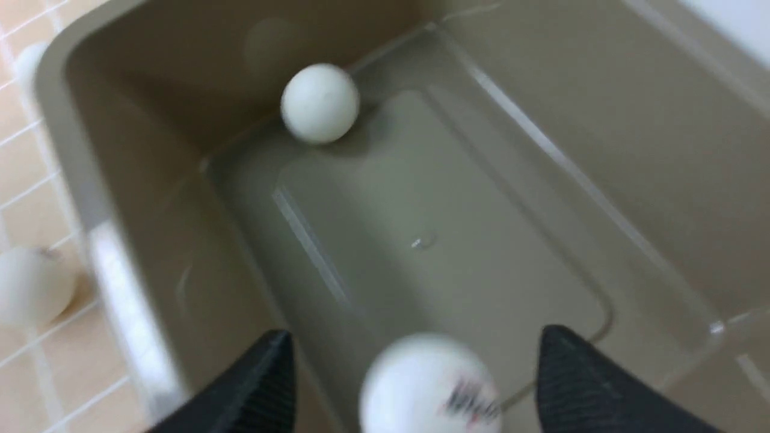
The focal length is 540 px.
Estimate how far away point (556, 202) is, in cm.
27.2
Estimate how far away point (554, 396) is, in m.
0.106
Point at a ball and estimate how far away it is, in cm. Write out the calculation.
Pixel: (319, 100)
Endpoints: (288, 128), (352, 80)
Span in the image = sqrt((352 - 288)^2 + (128 - 80)^2) = 80 px
True span: about 4.4 cm
Depth = focal length * true span / span in the image = 540 * 4.4 / 80 = 29.7 cm
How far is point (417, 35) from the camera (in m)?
0.329
